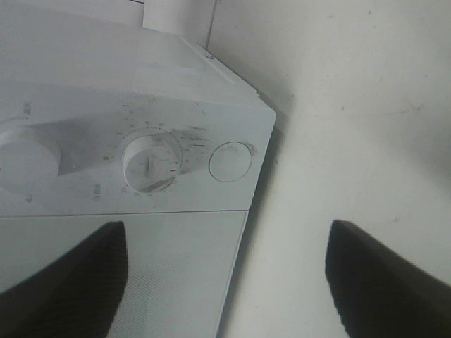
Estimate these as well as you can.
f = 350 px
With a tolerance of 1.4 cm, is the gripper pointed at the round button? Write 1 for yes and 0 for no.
0

